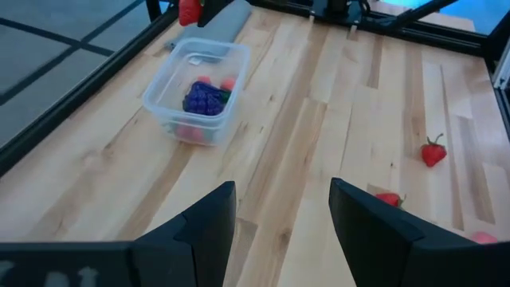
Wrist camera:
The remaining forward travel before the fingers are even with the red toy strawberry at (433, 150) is 28 centimetres.
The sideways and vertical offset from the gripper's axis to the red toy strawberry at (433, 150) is 26 centimetres right and 9 centimetres down.
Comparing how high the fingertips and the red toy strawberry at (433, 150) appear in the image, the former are lower.
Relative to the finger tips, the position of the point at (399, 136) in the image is higher.
